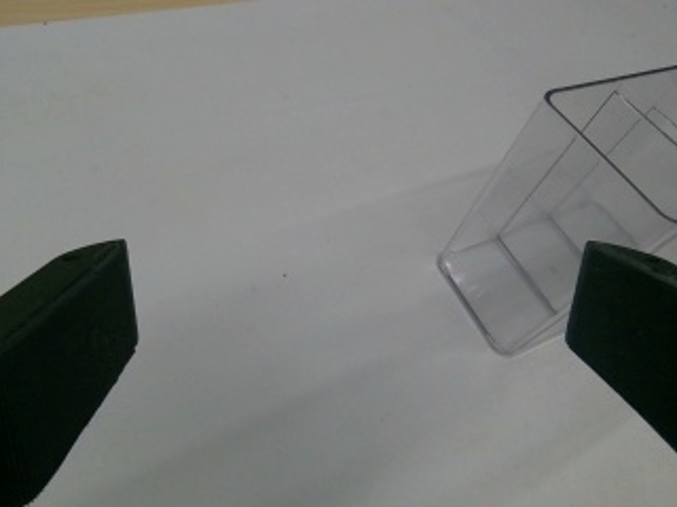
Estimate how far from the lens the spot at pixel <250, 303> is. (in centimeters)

It's 20.7 centimeters away.

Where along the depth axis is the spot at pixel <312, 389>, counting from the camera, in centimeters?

About 19.1 centimeters from the camera.

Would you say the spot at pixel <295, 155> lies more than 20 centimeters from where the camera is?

yep

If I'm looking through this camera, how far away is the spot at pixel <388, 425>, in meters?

Around 0.188 meters.

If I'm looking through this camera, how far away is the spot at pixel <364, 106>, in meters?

Maybe 0.297 meters.

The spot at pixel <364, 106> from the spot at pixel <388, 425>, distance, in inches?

The distance is about 7.8 inches.

